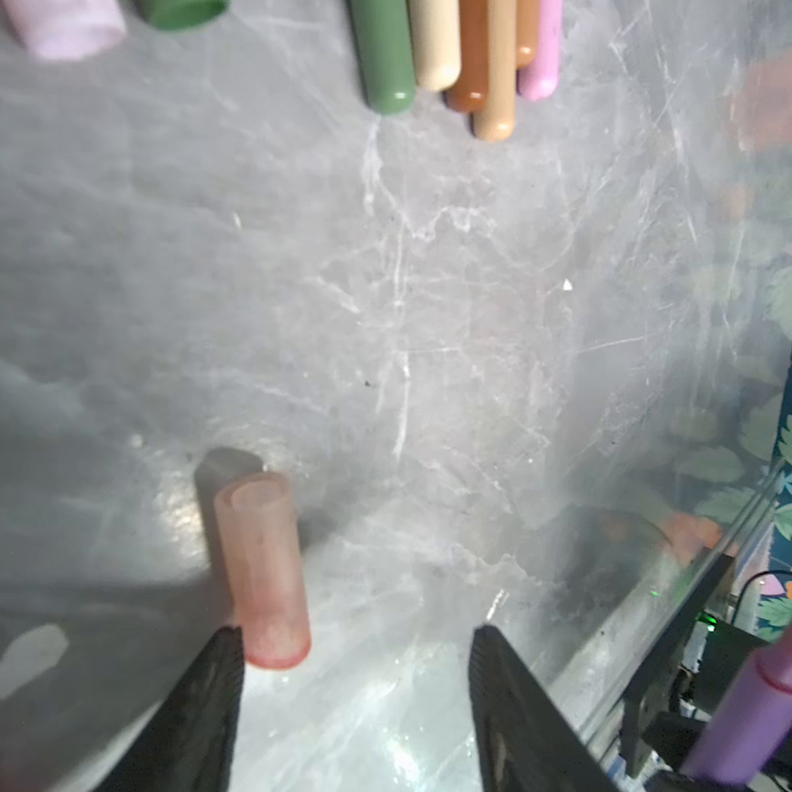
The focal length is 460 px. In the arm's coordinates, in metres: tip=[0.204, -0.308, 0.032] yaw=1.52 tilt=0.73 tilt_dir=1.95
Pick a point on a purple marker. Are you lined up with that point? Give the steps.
Purple marker: at (768, 697)
Spot straight below the gripper: (320, 625)
Gap right in the image ≈ 0.114 m
Gap up in the image ≈ -0.039 m
Image right, in the arm's axes = (cos(yaw), sin(yaw)) = (cos(1.52), sin(1.52)) = (0.051, 0.999)
Image up, in the arm's axes = (-sin(yaw), cos(yaw)) = (-0.999, 0.051)
Move = gap right × image right + gap up × image up = 0.114 × (0.051, 0.999) + (-0.039) × (-0.999, 0.051) = (0.045, 0.112) m
Goal = tip + move = (0.204, -0.308) + (0.045, 0.112) = (0.249, -0.196) m
Length of the move = √(0.045² + 0.112²) = 0.121 m
Lined up (within 0.02 m)? 0.121 ≥ 0.02, so no
